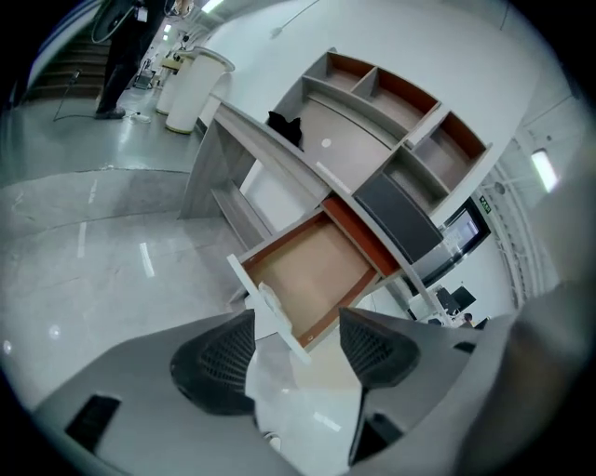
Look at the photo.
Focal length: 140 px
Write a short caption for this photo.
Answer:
Gripper facing a desk with shelves
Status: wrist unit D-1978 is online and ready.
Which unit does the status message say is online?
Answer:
The status message says unit D-1978 is online.
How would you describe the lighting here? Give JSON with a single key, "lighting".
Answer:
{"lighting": "bright indoor lighting"}
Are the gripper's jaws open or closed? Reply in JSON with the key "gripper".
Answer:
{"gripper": "open"}
Camera-to-drawer near (313,265) range in inches? Just the number.
Answer:
12.4
